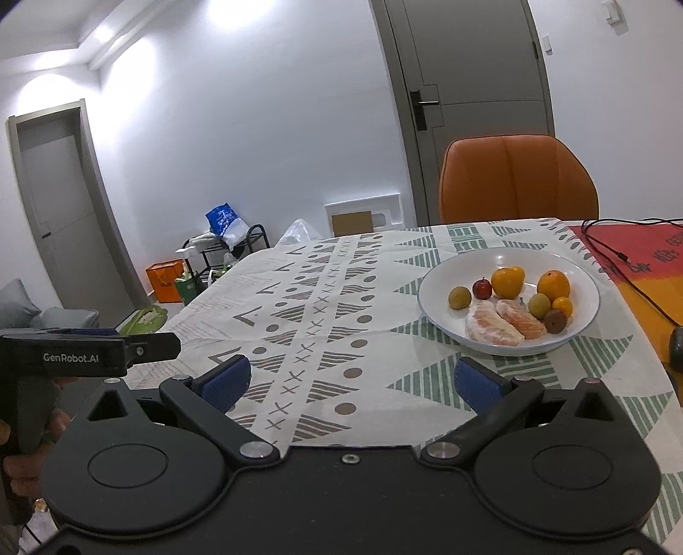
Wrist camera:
For this image, determine the depth of the white round ceramic plate at (491, 261). Measure in millimeters.
=> About 389 millimetres.
the spot at pixel (573, 374) further from lens than the small round fruits at (508, 281)
Write 1 for yes and 0 for no.
=> 0
Judging from the image, how far is the orange padded chair at (517, 179) from the patterned cloth at (320, 299) in millimeters?
=> About 681 millimetres.
So how far away from us is the spot at pixel (310, 78) in this picture in millimeters?
=> About 1540 millimetres.
how far is the spot at pixel (276, 135) from the spot at pixel (450, 73) in real life
Measure in millimeters.
=> About 1069 millimetres.
Could you work out the distance between the white round ceramic plate at (491, 261) and the small round fruits at (508, 281) in millimeters?
=> About 63 millimetres.
Estimate the camera's range to the orange padded chair at (517, 179). Measure in millimeters.
=> About 773 millimetres.
Give me the depth of the patterned cloth at (320, 299). Measure in millimeters.
=> About 440 millimetres.
